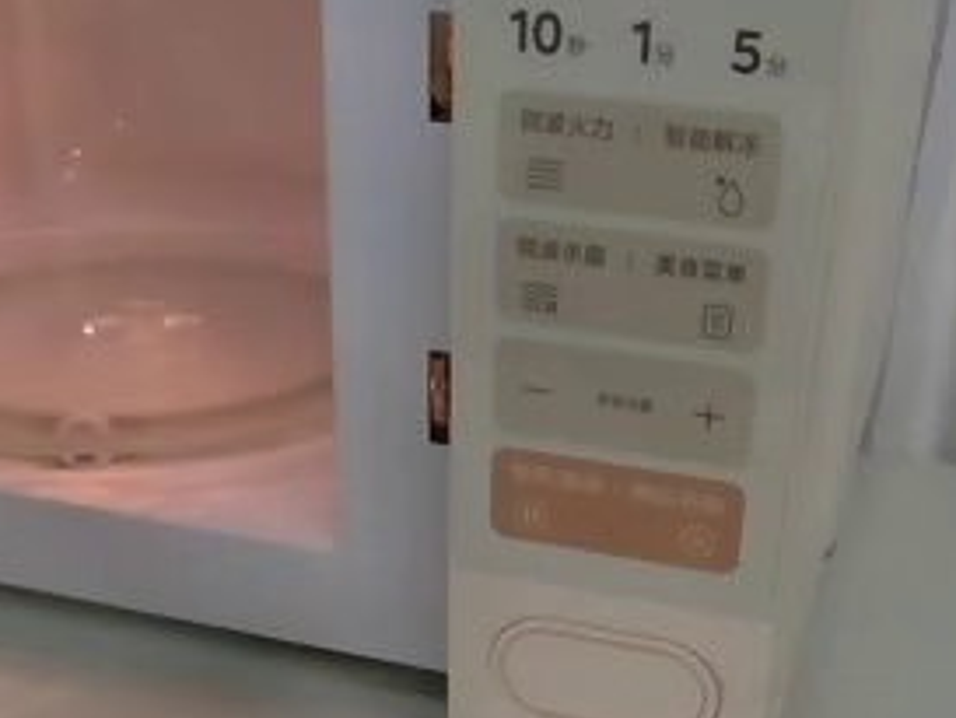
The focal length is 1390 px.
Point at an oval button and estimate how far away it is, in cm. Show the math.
Pixel: (607, 688)
Endpoints: (490, 659), (718, 697)
Size in pixels = √((718 − 490)² + (697 − 659)²) = 231 px
Actual size ≈ 5.7 cm
Distance from the camera = focal length × actual size ÷ size in pixels = 1390 × 5.7 ÷ 231 = 34.3 cm
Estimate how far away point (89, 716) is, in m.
0.377
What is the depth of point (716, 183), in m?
0.277
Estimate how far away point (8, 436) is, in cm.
42.3
